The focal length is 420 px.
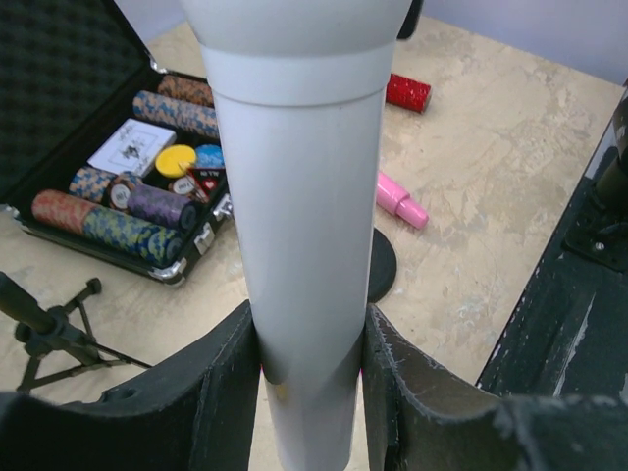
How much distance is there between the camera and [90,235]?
45.5cm

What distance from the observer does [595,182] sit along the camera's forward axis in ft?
1.647

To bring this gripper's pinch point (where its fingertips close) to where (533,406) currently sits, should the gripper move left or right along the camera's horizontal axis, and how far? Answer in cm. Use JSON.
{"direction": "right", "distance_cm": 1.8}

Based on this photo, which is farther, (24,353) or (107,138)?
(107,138)

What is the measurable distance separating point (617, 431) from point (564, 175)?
0.596 metres

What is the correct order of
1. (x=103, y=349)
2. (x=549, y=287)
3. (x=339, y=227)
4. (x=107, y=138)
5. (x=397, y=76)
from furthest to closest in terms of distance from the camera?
(x=397, y=76)
(x=107, y=138)
(x=549, y=287)
(x=103, y=349)
(x=339, y=227)

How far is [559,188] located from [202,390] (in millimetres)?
562

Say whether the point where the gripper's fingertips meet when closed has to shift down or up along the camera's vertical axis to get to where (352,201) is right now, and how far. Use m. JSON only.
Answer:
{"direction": "up", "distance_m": 0.033}

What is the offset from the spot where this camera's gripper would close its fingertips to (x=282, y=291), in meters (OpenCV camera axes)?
(-0.007, -0.012, -0.047)

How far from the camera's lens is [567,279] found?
1.445ft

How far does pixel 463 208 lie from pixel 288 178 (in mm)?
465

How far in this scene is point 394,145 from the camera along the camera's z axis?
1.876 feet

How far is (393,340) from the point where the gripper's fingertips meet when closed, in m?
0.050

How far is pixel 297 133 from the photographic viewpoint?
76mm

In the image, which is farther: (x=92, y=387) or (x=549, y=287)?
(x=549, y=287)

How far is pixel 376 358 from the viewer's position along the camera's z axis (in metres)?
0.097

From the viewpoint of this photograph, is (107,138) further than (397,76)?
No

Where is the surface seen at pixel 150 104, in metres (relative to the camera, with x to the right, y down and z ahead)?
(-0.214, -0.172, 0.564)

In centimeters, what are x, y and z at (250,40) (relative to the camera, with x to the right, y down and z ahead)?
(-1.0, -3.0, 6.6)

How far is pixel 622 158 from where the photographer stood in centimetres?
41.9

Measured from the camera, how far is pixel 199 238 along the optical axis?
44.7 centimetres

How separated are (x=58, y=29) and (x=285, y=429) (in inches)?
22.58

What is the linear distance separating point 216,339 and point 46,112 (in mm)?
533

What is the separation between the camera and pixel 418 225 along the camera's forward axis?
1.562 feet

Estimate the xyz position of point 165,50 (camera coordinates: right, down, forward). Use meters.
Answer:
(-0.248, -0.309, 0.715)

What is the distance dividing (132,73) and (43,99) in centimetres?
13.2

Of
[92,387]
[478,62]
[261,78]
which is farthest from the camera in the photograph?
[478,62]
